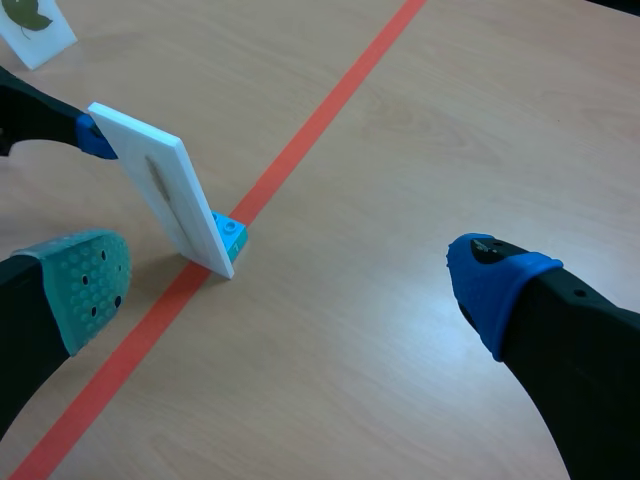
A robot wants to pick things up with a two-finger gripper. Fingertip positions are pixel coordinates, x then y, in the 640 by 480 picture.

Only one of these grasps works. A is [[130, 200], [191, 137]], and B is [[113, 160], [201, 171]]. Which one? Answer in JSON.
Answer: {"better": "A", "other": "finger_hits_object"}

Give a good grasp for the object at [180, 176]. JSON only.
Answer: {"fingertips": [[86, 148], [226, 188]]}

